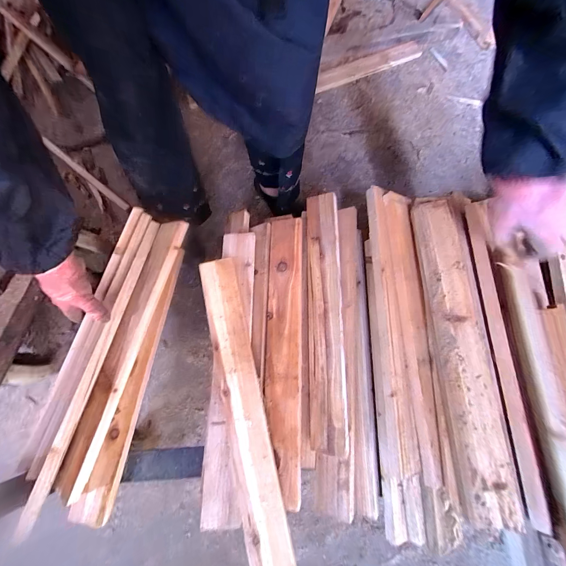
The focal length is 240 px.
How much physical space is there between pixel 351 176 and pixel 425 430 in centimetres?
74.2

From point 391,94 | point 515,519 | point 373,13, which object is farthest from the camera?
point 373,13

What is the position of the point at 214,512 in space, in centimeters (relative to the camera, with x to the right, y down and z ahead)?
(-10.6, 35.3, 37.6)

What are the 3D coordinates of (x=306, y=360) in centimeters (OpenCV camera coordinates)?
(4.4, 14.5, 46.1)

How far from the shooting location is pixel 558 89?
9.88 inches

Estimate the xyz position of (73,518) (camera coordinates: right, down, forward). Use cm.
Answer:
(-35.6, 39.9, 41.4)

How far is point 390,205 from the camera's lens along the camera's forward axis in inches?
18.73

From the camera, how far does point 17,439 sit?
2.072 ft

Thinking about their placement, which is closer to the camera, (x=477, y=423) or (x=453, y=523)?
(x=477, y=423)

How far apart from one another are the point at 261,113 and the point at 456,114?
36.51 inches

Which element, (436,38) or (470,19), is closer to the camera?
(436,38)

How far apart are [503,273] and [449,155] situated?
68.6cm

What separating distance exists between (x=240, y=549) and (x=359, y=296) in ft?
2.116

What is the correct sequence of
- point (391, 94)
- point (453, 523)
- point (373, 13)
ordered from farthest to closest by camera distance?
point (373, 13)
point (391, 94)
point (453, 523)

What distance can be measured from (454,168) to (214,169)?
0.837 metres

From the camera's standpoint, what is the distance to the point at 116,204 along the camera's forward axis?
30.01 inches

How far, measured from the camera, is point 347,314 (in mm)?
453

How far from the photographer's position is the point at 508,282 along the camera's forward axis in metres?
0.382

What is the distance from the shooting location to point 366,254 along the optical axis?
0.502m

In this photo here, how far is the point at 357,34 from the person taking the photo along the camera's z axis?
0.975m

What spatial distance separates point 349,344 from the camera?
17.48 inches

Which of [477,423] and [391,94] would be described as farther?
[391,94]

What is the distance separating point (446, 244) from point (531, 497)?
14.86 inches
